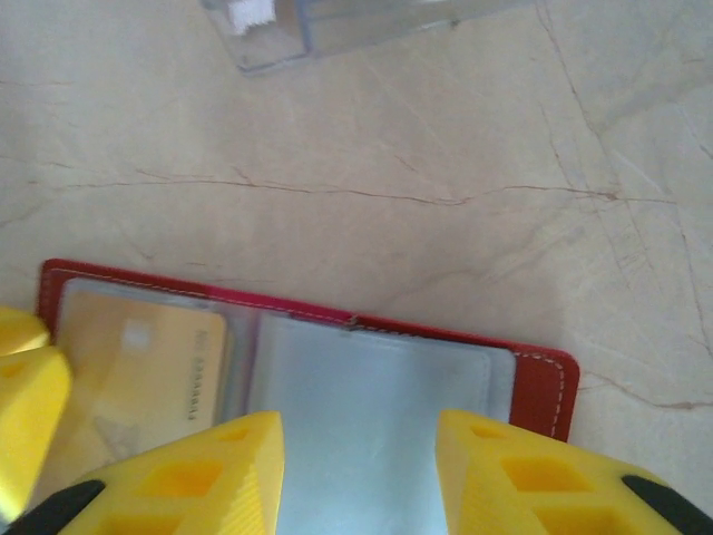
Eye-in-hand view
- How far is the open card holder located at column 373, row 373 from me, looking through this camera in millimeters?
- Approximately 119mm
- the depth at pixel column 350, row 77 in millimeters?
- Approximately 122mm
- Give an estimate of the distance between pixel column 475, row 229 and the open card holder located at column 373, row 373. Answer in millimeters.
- Approximately 47mm
